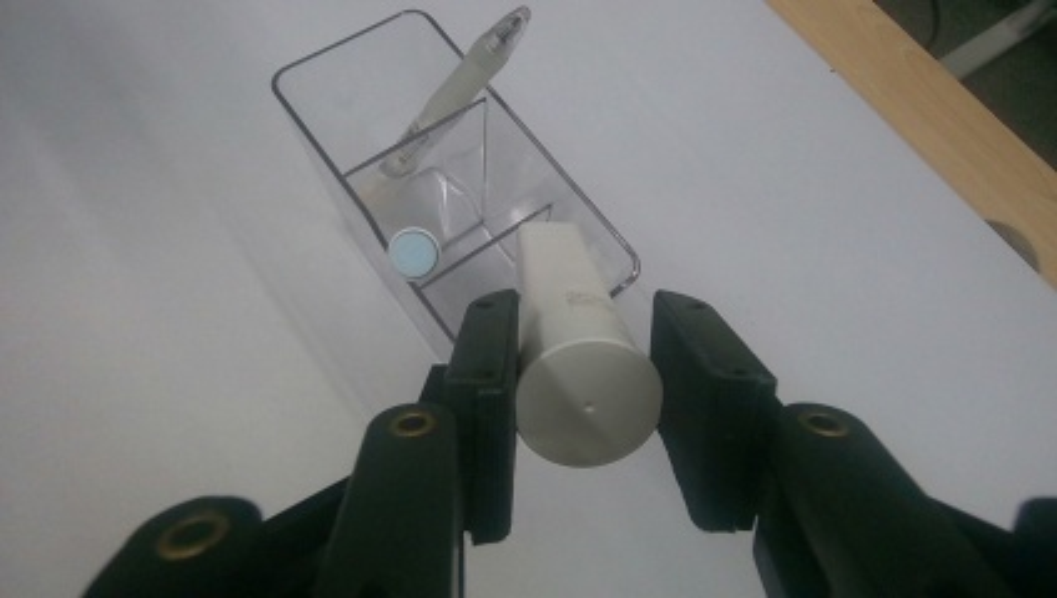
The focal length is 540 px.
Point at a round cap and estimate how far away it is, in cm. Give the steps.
Position in the image: (412, 242)
Opposite edges: (413, 227), (413, 277)
Apparent size = 277 − 227 = 50 px
Real size ≈ 1.1 cm
Depth = focal length × real size ÷ apparent size = 540 × 1.1 ÷ 50 = 11.9 cm
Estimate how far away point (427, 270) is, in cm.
12.6
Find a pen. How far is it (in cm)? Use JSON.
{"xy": [494, 46], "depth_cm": 16.8}
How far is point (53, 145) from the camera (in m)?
0.27
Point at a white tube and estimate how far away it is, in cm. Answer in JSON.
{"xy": [569, 434], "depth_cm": 8.7}
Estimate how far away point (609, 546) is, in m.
0.24
